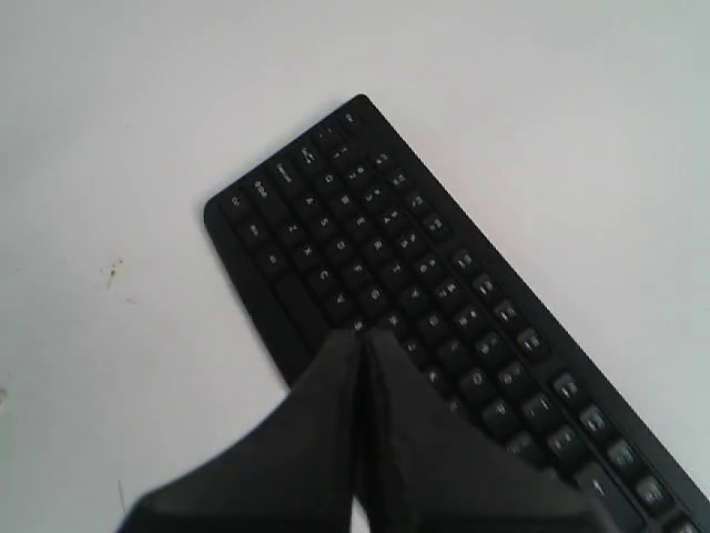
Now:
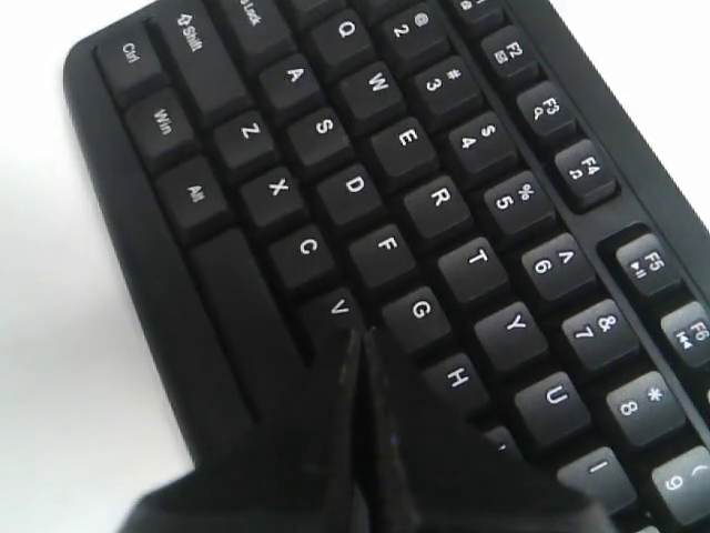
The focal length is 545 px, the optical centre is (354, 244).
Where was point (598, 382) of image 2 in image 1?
[450, 312]
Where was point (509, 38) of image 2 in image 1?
[399, 174]
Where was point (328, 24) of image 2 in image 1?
[321, 178]
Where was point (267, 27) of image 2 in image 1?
[295, 183]
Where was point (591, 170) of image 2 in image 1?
[438, 225]
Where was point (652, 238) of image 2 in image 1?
[465, 249]
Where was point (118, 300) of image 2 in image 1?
[240, 313]
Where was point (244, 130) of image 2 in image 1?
[290, 228]
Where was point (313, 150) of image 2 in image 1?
[321, 233]
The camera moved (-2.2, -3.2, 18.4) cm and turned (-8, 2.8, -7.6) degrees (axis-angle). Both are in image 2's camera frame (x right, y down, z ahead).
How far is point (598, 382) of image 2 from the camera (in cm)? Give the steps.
Same point in image 1: (450, 312)
Lens distortion: small
With the camera's turn undone = (450, 312) rotated by (8, -2.8, 7.6) degrees = (417, 246)
Parallax in x = 417 - 598 = -181 px
Pixels from centre = 417 - 354 = 63 px
Depth = (focal length * move right - pixels from centre * move ahead) / parallax = (545 * (-2.2) - 63 * 18.4) / (-181) = (-1199 - 1159.2) / (-181) = -2358.2 / (-181) = 13.0 cm
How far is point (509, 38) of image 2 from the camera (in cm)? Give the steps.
Same point in image 1: (399, 174)
Lens distortion: small
With the camera's turn undone = (399, 174) rotated by (8, -2.8, 7.6) degrees = (387, 100)
Parallax in x = 387 - 509 = -122 px
Pixels from centre = 387 - 354 = 33 px
Depth = (focal length * move right - pixels from centre * move ahead) / parallax = (545 * (-2.2) - 33 * 18.4) / (-122) = (-1199 - 607.2) / (-122) = -1806.2 / (-122) = 14.8 cm
